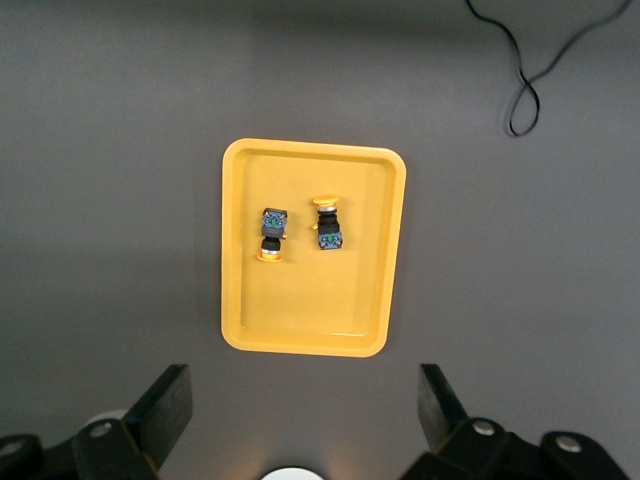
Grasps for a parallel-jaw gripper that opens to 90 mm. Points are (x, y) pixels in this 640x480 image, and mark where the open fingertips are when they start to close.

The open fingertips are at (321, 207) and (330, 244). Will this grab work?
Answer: No

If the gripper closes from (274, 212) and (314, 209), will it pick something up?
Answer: No

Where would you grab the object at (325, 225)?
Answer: [[305, 224], [345, 218]]

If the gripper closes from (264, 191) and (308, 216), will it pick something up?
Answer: No

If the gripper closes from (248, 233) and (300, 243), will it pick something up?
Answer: Yes

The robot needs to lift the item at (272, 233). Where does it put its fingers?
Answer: [[256, 231], [293, 236]]

